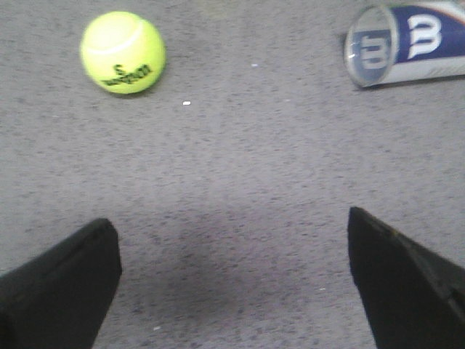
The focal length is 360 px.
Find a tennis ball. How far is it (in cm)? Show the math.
Location: (123, 58)
Edge pixels: (81, 52), (165, 52)
Apparent size = 165 - 81 = 84 px
Real size ≈ 6.8 cm
Depth = focal length × real size / apparent size = 360 × 6.8 / 84 = 29.1 cm
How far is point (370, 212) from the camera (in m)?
0.323
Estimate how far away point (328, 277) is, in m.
0.294
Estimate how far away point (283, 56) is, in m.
0.383
